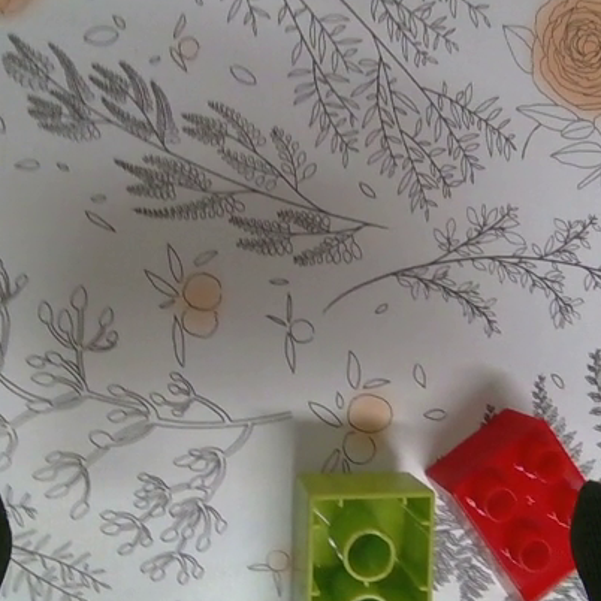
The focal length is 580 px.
If a right-to-left scan line sweeps across the photo, does it pass the gripper after or before the red neighbour brick @ (513, 498)?
Answer:
after
If this photo were flipped top-to-bottom, would the upturned lime green brick @ (362, 567) appear to the right or left of the red neighbour brick @ (513, 498)?
Answer:
left
